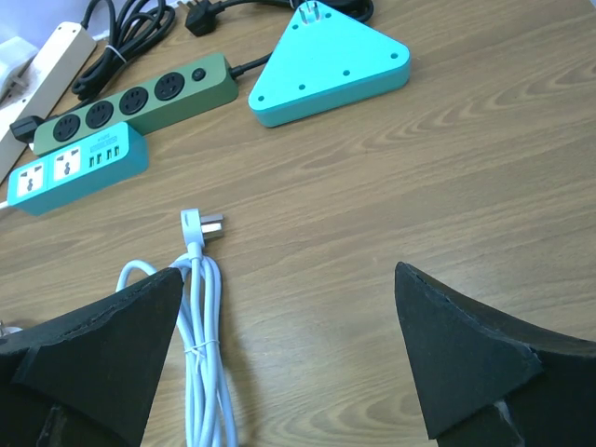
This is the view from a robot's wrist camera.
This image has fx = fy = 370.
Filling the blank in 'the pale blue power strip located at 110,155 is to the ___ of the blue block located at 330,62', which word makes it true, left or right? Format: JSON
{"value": "left"}
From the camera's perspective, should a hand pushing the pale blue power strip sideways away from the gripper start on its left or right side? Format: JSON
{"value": "right"}
